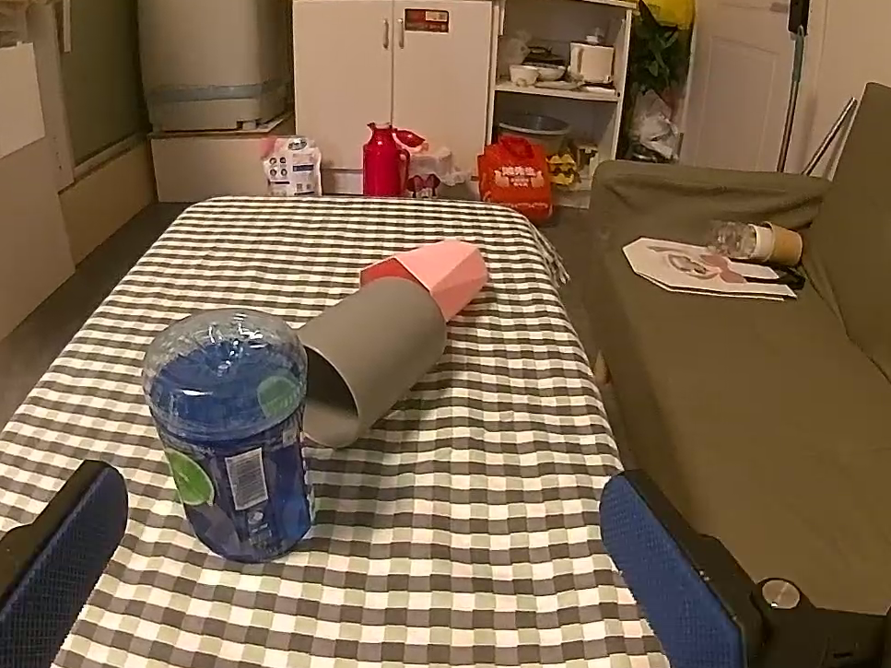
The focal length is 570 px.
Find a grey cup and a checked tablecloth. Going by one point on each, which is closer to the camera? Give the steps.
Grey cup: at (377, 349), depth ≈ 31.4 cm
Checked tablecloth: at (460, 515), depth ≈ 28.2 cm
Compare the depths: 28.2 < 31.4
Closer: checked tablecloth
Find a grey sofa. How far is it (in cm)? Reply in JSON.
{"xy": [828, 377], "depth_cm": 66.8}
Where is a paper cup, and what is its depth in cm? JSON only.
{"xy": [778, 243], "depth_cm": 93.7}
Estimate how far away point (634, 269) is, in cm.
94.6
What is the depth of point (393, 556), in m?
0.259
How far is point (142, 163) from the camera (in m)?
2.000
